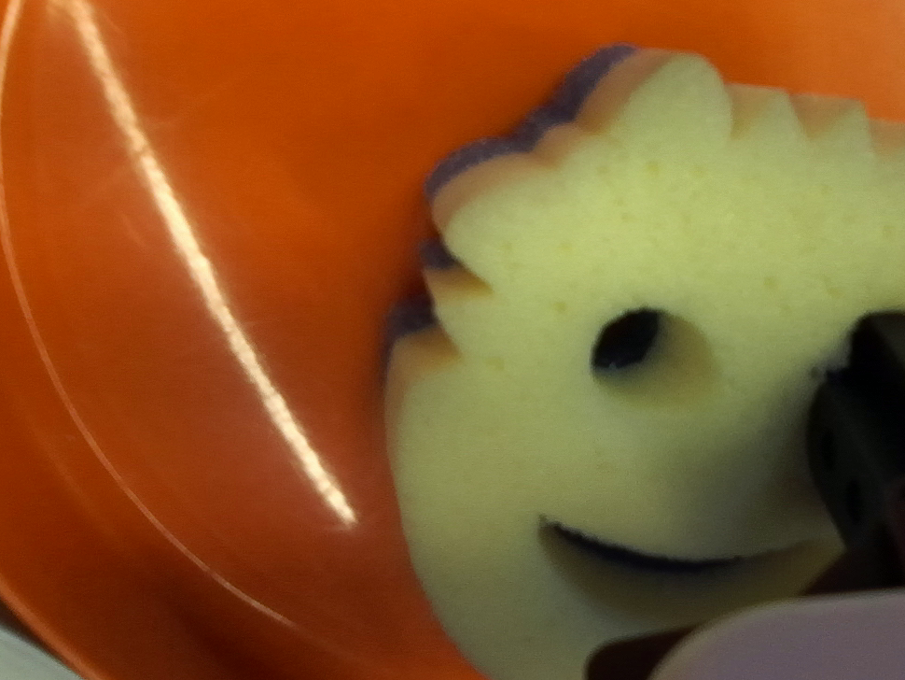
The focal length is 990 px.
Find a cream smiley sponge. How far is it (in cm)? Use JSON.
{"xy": [699, 214], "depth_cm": 13.6}
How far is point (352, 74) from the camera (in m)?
0.16
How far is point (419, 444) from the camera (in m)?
0.15
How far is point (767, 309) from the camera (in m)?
0.14
